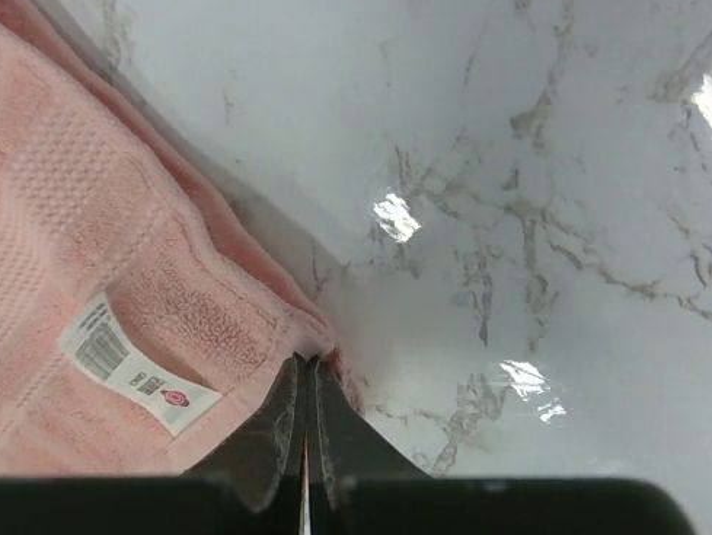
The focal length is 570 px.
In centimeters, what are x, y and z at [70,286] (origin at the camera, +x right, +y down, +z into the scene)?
(-9.3, 0.6, 17.8)

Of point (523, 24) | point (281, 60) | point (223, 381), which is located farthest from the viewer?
point (223, 381)

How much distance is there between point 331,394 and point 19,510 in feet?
0.28

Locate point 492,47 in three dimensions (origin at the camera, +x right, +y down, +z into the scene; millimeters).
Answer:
(28, -46, 122)

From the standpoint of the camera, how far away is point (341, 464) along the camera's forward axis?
8.0cm

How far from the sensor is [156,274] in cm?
16.5

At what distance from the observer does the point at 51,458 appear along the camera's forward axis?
0.721 feet

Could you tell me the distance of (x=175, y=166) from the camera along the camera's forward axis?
0.517ft

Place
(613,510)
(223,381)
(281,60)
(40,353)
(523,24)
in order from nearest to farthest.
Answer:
(613,510), (523,24), (281,60), (223,381), (40,353)

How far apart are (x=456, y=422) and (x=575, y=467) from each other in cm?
3.2

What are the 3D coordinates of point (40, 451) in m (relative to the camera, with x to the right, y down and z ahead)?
(-0.130, 0.075, 0.221)

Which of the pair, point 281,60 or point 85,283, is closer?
point 281,60

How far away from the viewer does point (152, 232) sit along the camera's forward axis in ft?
0.53

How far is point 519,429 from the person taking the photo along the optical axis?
0.15m

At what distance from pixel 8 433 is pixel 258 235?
0.15 meters

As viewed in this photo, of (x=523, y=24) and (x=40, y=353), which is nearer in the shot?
(x=523, y=24)

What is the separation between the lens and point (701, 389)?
0.13 m

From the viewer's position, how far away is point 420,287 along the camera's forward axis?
148 mm

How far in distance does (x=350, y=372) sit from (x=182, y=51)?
99 millimetres

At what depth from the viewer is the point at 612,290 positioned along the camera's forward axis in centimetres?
13.1

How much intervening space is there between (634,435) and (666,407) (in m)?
0.01

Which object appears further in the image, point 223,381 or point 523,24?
point 223,381

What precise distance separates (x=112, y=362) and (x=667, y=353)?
0.511 feet
